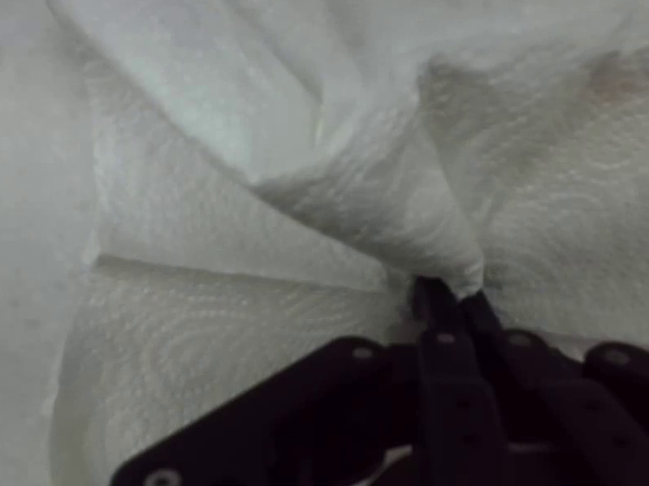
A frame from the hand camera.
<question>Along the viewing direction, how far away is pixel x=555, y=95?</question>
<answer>13.8 centimeters</answer>
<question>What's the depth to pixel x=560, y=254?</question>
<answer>15.1 centimeters</answer>
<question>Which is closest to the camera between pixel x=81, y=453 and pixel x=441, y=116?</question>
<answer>pixel x=441, y=116</answer>
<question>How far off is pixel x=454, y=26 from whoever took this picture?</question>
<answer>14.2 centimeters</answer>
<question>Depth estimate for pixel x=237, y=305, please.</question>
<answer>16.6 centimeters</answer>
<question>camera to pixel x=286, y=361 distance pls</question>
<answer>16.5 centimeters</answer>
